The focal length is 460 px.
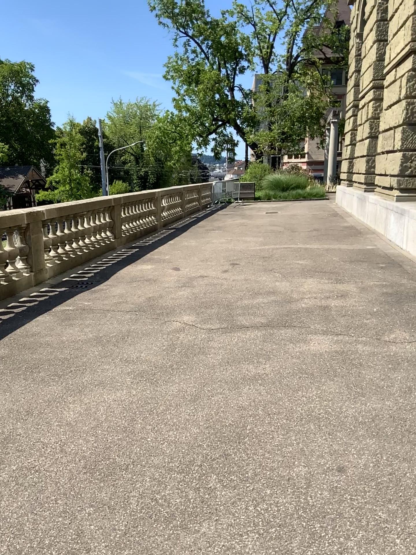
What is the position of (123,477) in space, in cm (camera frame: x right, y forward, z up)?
(-42, 230, -102)

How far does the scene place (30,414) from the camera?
2.97m

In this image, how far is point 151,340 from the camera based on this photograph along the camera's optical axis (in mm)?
4148

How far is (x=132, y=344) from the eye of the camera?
4.07 metres

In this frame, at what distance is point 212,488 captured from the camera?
2.19 metres

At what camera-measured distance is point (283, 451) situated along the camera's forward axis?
2.47m

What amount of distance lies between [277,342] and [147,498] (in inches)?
83.0

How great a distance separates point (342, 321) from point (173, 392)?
6.88ft

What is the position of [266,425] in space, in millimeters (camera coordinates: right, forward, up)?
(350, 2717, -904)

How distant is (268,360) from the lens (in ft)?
11.9

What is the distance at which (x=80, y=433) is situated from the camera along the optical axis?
8.86 feet

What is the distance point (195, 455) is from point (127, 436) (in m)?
0.45

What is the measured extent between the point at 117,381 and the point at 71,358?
70 centimetres

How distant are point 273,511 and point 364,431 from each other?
0.88 m

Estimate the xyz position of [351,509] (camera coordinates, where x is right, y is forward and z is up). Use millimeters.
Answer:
(636, 2037, -1051)

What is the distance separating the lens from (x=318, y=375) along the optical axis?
337 centimetres

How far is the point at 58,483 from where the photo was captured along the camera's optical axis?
2.26 m
